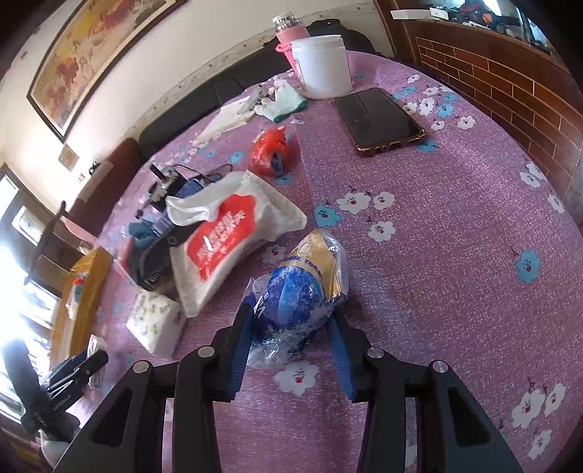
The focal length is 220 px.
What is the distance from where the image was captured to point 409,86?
0.659 feet

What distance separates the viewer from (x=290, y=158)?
242 millimetres

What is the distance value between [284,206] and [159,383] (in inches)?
5.26

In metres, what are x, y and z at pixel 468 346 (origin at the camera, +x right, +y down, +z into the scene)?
(0.098, 0.052, 0.084)

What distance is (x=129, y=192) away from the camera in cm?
59.5

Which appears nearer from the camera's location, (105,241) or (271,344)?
(271,344)

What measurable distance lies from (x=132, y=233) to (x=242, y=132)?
0.26 m

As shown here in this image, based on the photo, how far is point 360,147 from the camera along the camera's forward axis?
195mm

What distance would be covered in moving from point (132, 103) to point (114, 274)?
1.90 m

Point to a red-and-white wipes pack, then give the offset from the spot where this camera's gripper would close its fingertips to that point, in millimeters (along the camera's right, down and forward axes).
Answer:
(233, 237), offset (-41, -47, 28)

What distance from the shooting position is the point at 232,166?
30.2cm

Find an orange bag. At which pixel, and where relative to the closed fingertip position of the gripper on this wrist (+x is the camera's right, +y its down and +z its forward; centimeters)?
(269, 153), offset (-2.1, -13.9, 8.8)

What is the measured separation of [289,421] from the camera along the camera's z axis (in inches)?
4.13

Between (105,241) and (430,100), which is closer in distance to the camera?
(430,100)

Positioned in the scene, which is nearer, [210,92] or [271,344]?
[271,344]

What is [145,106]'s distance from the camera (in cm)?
131.8

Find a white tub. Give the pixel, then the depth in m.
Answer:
(322,67), 0.248 m

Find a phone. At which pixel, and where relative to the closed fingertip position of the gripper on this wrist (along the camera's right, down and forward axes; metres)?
[379,122], offset (0.100, -0.181, 0.076)

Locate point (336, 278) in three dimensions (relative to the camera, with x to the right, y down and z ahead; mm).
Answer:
(23, 13, 106)

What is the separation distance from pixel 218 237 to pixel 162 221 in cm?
10.0

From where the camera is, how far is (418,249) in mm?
129
